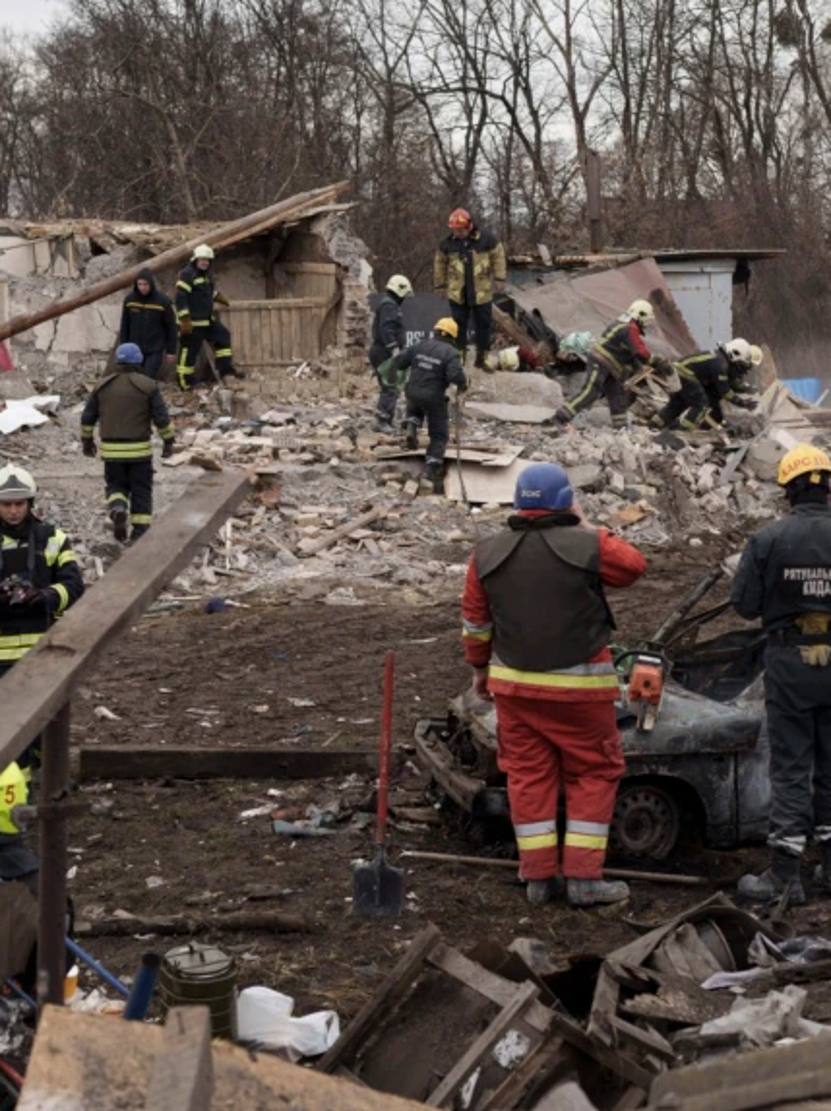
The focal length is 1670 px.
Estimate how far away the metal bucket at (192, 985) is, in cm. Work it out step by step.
Edges: (213, 945), (213, 1035)
True span ~ 27.5 cm
Span in the image = 1035 - 945 = 90 px
Depth = focal length * true span / span in the image = 1670 * 27.5 / 90 = 510.3 cm
